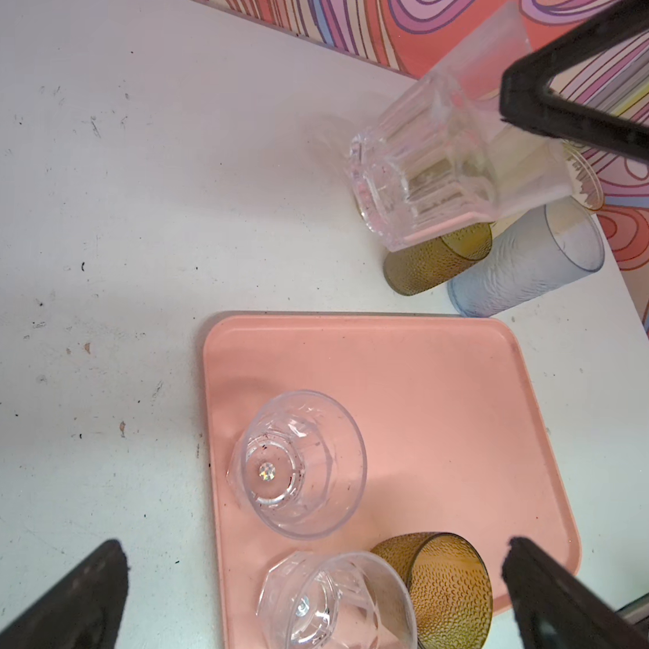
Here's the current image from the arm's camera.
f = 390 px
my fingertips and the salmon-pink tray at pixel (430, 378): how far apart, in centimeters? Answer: 34.3
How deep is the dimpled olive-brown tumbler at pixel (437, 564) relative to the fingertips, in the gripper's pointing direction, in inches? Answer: 4.3
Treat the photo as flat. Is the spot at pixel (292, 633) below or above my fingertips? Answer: below
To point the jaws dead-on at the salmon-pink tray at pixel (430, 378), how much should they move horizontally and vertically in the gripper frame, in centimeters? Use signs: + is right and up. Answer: 12.4, -13.2
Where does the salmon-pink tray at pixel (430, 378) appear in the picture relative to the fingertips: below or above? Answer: above
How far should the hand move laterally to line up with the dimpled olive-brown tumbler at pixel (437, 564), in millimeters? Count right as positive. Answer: 84
